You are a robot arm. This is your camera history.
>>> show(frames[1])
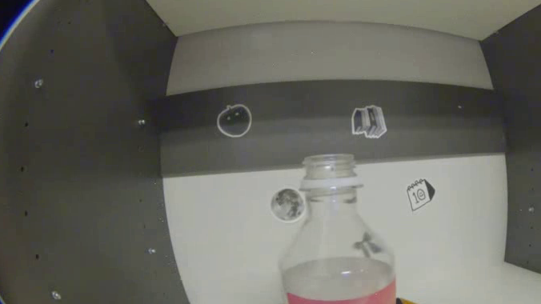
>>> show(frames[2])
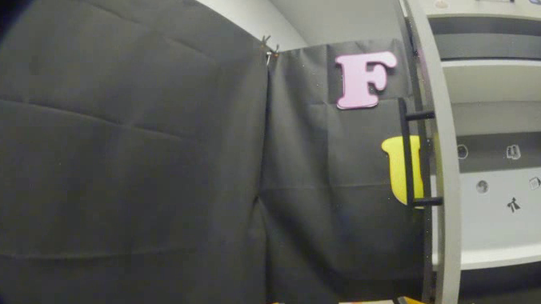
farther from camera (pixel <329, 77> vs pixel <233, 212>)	pixel <329, 77>
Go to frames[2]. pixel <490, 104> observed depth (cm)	57.0
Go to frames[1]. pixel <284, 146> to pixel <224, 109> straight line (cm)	9.5
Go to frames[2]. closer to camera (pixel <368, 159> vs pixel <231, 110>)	pixel <368, 159>
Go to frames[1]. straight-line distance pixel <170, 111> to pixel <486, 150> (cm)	46.5
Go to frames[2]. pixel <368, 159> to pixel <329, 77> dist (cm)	50.9
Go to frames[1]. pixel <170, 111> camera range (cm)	32.5
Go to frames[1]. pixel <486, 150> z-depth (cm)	28.6
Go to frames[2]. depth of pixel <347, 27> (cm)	298.6
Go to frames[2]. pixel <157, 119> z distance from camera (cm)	85.3
